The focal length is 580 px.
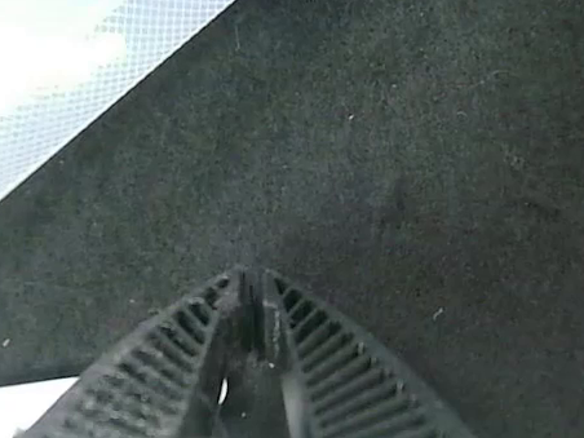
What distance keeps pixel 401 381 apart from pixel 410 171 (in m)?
0.063

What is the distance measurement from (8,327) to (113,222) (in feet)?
0.122

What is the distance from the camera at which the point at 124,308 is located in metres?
0.149

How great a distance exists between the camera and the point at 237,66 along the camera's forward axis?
0.151 metres

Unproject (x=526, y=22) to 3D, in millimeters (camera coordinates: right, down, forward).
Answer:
(60, -50, 147)

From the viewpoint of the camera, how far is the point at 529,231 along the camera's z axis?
0.142 metres

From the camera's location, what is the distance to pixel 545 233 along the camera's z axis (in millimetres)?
142

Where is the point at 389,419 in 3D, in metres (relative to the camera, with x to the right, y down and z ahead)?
(0.015, 0.031, 0.091)

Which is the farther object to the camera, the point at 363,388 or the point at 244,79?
the point at 244,79

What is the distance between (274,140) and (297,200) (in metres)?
0.017

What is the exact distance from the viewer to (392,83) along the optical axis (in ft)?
0.486

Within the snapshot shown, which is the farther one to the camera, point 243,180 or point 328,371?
point 243,180

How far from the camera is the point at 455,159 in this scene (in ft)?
0.476

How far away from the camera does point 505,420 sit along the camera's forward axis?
0.456 ft

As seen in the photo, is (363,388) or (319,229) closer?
(363,388)

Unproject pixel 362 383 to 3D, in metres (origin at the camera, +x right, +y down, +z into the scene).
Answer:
(0.012, 0.028, 0.099)

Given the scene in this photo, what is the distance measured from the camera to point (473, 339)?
14.1 centimetres

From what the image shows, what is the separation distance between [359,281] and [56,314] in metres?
0.078

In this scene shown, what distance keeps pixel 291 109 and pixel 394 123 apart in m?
0.027

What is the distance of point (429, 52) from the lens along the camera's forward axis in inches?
5.83

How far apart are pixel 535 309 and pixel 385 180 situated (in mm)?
48
